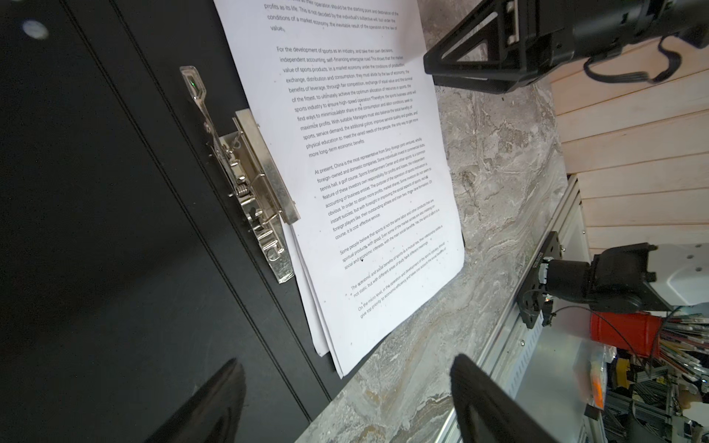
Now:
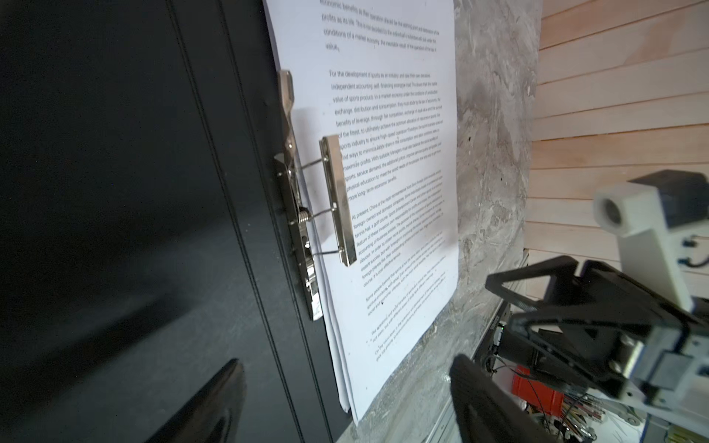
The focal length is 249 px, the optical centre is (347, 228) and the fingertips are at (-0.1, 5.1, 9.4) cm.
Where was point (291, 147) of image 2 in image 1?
[211, 130]
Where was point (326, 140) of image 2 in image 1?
[236, 116]
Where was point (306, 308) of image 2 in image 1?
[269, 269]
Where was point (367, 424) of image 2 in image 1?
[371, 366]
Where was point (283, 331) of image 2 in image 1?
[250, 293]
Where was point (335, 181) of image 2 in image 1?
[254, 150]
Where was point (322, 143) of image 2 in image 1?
[235, 117]
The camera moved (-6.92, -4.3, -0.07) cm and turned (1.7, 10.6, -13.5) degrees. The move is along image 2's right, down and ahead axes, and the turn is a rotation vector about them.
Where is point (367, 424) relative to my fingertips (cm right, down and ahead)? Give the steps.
In image 1: (371, 366)
Lens distortion: small
Without the rotation = (371, 366) rotated by (-1.7, -10.6, 13.5) degrees = (290, 374)
Disparity in x = 290 − 367 = -77 px
Pixels from centre = 290 − 347 = -57 px
Depth = (focal length × move right − pixels from centre × move ahead) / disparity = (249 × (-6.92) − (-57) × (-0.07)) / (-77) = (-1723.08 − 3.99) / (-77) = -1727.07 / (-77) = 22.4 cm
Right of the camera ≈ 1.8 cm
Down from the camera ≈ 16.6 cm
Offset = (right, down, depth) − fingertips = (1.8, 16.6, 22.4) − (-0.1, 5.1, 9.4) = (1.9, 11.5, 13.0) cm
Is that point where the fingertips would close? no
